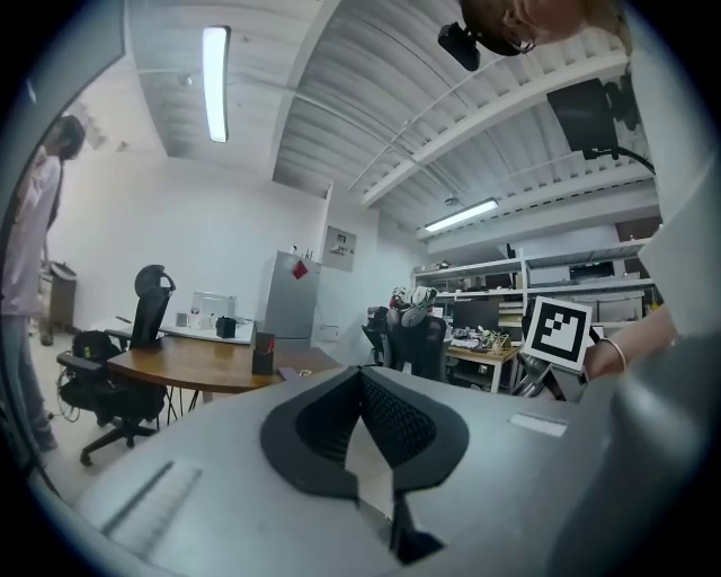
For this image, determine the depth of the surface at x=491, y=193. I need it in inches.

Roughly 82.1 in.

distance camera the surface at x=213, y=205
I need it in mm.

Roughly 1630 mm.

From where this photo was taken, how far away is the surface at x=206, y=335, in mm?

Roughly 820 mm.

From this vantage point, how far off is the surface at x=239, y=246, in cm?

Roughly 182.7 cm.

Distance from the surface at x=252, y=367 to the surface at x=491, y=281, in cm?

Roughly 366.3 cm.

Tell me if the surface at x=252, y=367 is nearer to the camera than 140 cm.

Yes.

